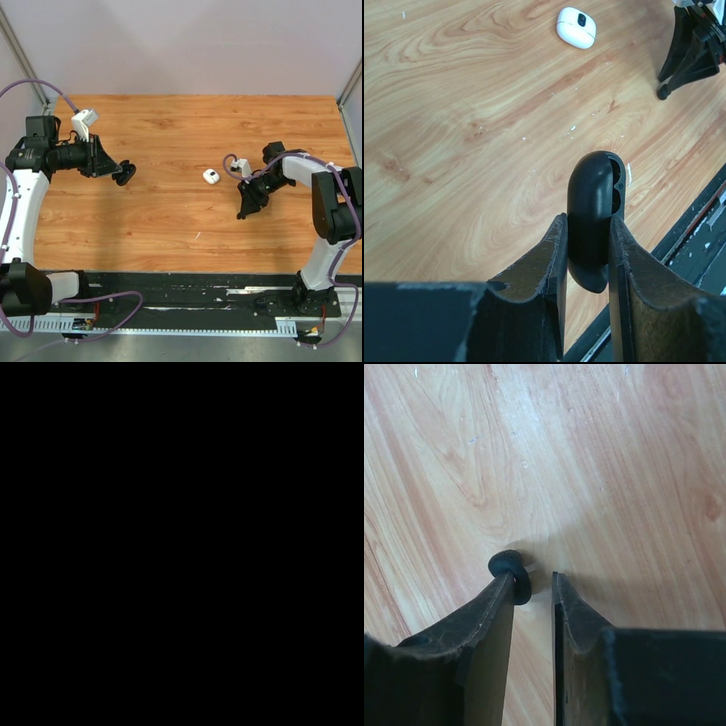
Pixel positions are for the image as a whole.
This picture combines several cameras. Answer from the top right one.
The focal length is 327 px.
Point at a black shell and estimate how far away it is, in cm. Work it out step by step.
Pixel: (592, 189)
Edges: (590, 291), (598, 151)
Span in the image = sqrt((598 - 590)**2 + (291 - 151)**2) = 140 px
True span ~ 6.5 cm
Depth = focal length * true span / span in the image = 327 * 6.5 / 140 = 15.2 cm
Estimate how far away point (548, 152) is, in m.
0.41
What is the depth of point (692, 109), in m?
0.55
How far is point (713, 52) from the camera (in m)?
0.42
